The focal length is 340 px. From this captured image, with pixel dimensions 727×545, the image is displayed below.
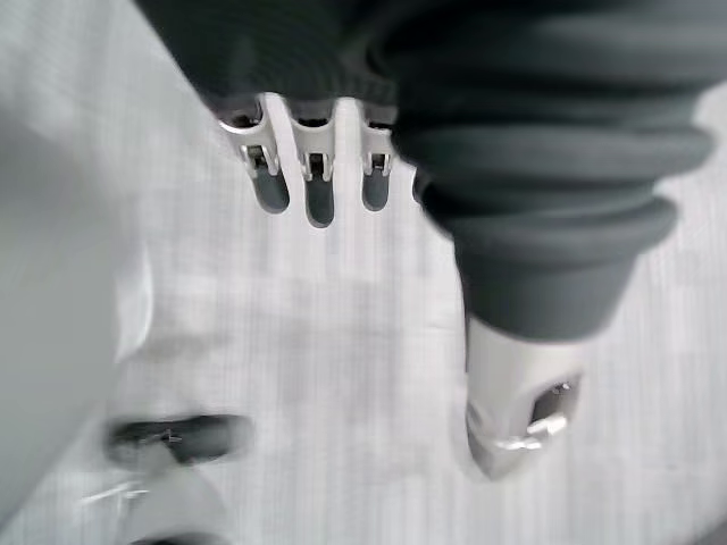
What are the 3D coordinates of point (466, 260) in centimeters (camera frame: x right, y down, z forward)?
(1.7, -0.4, 6.3)

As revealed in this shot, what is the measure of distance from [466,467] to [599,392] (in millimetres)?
447

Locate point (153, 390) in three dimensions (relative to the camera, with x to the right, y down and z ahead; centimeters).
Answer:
(-31.2, 15.6, 49.2)

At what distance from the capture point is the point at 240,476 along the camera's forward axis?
0.530m

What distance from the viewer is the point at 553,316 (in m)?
0.061

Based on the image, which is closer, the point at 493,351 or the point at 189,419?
the point at 493,351

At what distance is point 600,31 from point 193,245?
0.577 meters

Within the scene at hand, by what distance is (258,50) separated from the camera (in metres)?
0.056

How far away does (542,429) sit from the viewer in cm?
8.4

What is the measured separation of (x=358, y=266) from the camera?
0.629m

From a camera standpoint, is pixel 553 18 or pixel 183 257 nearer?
pixel 553 18

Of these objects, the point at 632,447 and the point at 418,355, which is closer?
the point at 418,355

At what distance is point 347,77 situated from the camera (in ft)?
0.197

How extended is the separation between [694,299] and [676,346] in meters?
0.204

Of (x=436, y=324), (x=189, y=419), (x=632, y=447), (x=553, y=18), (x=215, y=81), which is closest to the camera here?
(x=553, y=18)

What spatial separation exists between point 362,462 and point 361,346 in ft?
0.670

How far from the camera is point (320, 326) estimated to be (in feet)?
1.954

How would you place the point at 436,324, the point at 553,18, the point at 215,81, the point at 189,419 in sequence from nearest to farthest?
the point at 553,18
the point at 215,81
the point at 189,419
the point at 436,324

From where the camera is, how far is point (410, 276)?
2.206ft

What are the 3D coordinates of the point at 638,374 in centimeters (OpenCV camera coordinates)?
(75.5, 26.4, 97.5)

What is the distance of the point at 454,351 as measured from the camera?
2.317ft

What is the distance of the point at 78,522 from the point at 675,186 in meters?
1.668

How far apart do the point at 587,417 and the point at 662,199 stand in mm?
1009
